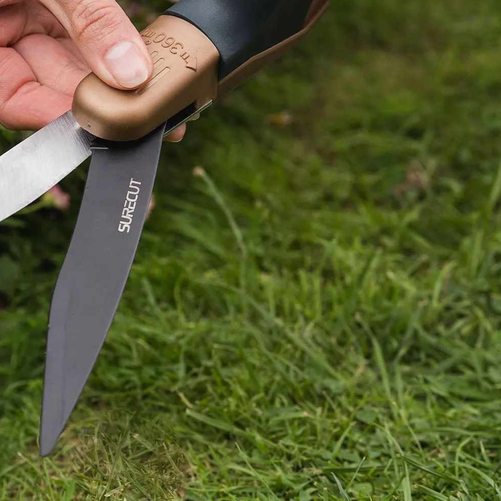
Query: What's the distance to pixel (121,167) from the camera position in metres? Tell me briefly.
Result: Pixel (121,167) has a depth from the camera of 0.509m.
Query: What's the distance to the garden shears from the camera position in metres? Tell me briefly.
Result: The depth of the garden shears is 0.507m.
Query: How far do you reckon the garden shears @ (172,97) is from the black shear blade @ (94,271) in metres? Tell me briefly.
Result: The real-world distance between the garden shears @ (172,97) and the black shear blade @ (94,271) is approximately 0.061m.
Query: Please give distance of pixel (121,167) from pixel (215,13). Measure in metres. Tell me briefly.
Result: distance from pixel (121,167) to pixel (215,13) is roughly 0.061m
